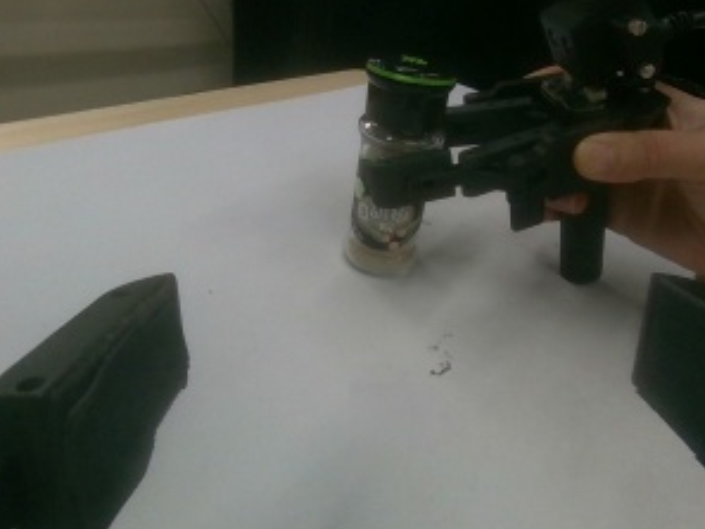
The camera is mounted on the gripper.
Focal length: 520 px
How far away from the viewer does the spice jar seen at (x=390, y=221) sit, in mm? 260 millimeters.
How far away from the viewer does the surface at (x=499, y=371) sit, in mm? 234 millimeters.
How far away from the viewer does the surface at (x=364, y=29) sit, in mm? 1078 millimeters.
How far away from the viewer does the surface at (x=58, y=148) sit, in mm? 355 millimeters.
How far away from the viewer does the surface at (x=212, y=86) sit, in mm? 1826 millimeters.
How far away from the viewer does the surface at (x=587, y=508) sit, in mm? 182 millimeters.
